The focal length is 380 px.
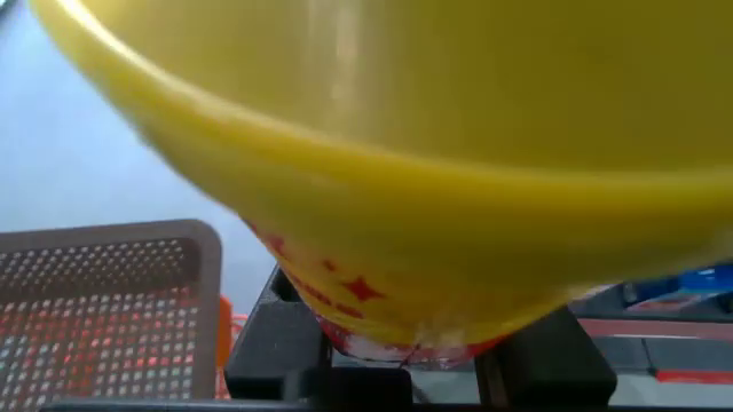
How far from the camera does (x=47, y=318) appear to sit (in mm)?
335

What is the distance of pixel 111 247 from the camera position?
326 millimetres

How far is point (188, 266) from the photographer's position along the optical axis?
34.2 cm

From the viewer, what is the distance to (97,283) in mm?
340

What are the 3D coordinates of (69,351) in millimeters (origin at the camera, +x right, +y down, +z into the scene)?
(-266, 126, 327)

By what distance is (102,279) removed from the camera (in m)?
0.339

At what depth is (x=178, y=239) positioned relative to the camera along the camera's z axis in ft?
1.076

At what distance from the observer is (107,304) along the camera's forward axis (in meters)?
0.344

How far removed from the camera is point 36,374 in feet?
1.042

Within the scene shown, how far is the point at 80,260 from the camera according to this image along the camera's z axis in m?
0.329

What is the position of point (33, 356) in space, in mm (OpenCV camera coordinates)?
(-293, 128, 323)

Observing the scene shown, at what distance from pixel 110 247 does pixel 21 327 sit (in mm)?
111

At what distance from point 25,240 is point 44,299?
0.060 meters

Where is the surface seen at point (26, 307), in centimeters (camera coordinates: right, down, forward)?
(-31.2, 8.8, 33.7)
